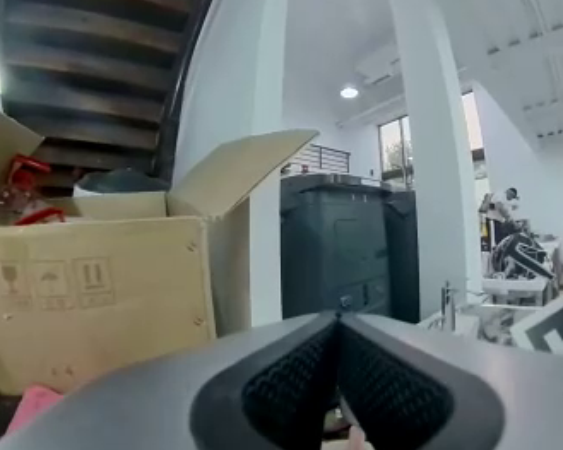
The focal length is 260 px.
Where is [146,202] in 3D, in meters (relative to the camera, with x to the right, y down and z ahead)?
(-0.449, -0.065, 0.830)

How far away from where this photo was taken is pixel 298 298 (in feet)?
3.199

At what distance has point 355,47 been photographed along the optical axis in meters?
4.541

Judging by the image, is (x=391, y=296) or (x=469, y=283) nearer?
(x=469, y=283)

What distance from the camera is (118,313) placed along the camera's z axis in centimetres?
34.4

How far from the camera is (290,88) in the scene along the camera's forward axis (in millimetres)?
6078

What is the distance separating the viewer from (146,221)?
0.347 meters

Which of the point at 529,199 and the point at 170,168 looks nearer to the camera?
the point at 170,168

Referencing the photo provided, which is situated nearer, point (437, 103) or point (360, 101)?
point (437, 103)

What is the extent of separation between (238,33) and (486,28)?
2290 millimetres

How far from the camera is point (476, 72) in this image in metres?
1.893

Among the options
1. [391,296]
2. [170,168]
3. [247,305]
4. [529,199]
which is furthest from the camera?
[529,199]

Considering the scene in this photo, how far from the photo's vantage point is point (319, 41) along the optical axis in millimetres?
4519

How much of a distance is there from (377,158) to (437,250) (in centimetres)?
634.5

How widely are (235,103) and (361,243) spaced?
2.410 ft

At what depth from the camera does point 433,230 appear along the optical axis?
1.051m

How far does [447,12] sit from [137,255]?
2.478 meters

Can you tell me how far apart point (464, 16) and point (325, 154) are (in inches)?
197.77

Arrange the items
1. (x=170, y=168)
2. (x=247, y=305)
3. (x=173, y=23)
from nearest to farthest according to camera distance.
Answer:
(x=247, y=305), (x=173, y=23), (x=170, y=168)

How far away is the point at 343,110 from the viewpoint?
6.586 metres

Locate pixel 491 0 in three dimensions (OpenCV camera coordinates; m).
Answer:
(1.625, -1.767, 1.155)

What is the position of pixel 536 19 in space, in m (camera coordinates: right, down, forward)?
(2.206, -1.779, 1.149)

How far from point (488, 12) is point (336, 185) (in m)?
2.220
